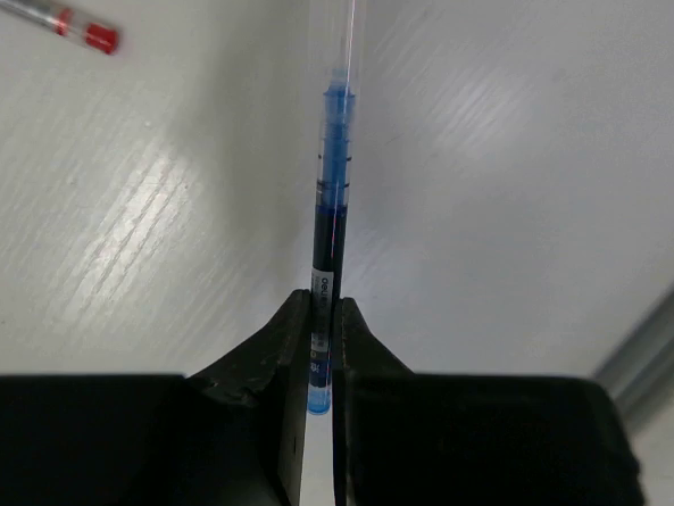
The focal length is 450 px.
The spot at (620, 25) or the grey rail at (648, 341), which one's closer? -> The spot at (620, 25)
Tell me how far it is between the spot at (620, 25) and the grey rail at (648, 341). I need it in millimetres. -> About 169 mm
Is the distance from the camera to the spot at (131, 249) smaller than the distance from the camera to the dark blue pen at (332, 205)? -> No
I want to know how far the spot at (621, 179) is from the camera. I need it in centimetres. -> About 20 cm
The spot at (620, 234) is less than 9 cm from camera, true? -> No
